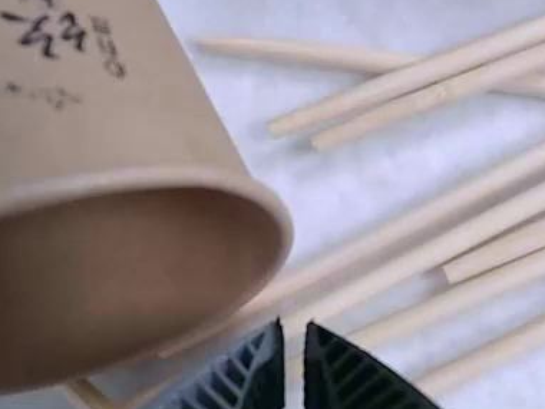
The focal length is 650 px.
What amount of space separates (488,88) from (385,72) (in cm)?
2.4

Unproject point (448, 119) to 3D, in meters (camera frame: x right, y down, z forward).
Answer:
(0.040, -0.019, 0.145)

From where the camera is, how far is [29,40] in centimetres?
9.0

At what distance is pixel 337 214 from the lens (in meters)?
0.15

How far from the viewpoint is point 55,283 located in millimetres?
138

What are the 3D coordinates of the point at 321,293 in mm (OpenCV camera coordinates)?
(11, 20, 143)

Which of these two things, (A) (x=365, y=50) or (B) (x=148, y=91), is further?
(A) (x=365, y=50)

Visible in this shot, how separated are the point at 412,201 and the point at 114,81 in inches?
3.03

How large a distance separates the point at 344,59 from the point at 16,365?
0.10 meters

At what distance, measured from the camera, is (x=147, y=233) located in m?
0.14

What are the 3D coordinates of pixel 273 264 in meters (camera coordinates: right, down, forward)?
(0.000, 0.011, 0.117)

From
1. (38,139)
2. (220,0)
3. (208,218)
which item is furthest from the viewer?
(220,0)

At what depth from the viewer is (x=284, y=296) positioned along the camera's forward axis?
143 millimetres

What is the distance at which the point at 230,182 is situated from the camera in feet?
0.28

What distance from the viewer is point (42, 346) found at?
13.1cm

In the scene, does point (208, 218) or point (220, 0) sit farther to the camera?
point (220, 0)

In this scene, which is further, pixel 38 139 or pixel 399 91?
pixel 399 91

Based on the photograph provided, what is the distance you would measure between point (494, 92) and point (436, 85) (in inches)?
0.52

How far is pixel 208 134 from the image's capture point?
0.308ft

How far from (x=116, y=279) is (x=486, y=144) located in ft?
0.28

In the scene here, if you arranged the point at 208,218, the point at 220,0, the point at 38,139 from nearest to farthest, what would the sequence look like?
the point at 38,139, the point at 208,218, the point at 220,0

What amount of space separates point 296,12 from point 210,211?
58 mm

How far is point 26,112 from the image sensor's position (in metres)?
0.08
